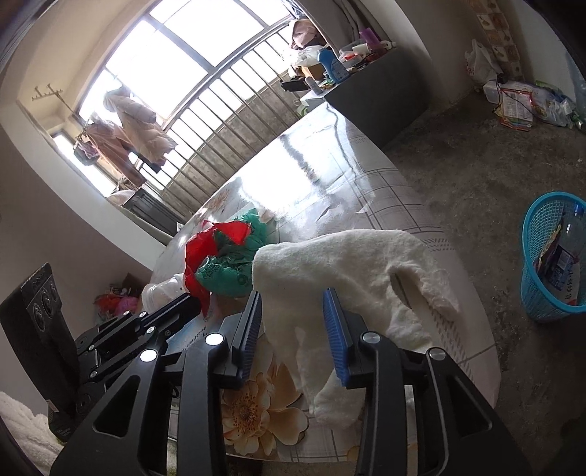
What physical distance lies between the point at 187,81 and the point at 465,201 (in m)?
2.60

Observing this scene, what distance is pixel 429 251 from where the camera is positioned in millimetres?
125

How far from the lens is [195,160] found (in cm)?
224.0

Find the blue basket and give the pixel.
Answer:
(542, 249)

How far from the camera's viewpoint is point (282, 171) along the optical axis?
0.37 metres

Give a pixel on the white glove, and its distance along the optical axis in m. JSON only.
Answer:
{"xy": [348, 271], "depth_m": 0.132}

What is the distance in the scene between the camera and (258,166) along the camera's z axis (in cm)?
47.0

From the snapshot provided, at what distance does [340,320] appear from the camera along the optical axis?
8.7 cm

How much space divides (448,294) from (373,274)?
0.05 meters

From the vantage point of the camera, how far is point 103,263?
3.770 feet

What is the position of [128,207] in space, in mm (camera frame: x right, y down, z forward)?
(-1301, -281, 1454)

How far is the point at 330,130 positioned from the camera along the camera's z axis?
0.35 metres

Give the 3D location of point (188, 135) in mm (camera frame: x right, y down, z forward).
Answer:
(-1096, -1149, 2047)

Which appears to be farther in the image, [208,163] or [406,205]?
[208,163]

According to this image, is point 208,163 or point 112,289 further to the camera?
point 208,163

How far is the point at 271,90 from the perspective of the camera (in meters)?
1.90

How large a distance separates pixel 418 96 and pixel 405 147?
1.221ft

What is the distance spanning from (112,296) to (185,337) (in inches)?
58.38

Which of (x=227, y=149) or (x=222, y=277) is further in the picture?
(x=227, y=149)
